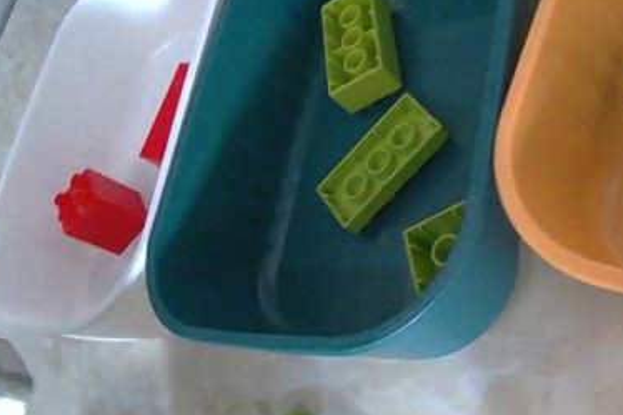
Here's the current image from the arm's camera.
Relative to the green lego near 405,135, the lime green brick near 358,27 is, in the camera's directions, 24 millimetres to the left, 60 millimetres up and 27 millimetres forward.
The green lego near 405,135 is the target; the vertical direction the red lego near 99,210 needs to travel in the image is up.
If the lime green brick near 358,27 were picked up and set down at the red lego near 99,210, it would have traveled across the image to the left.
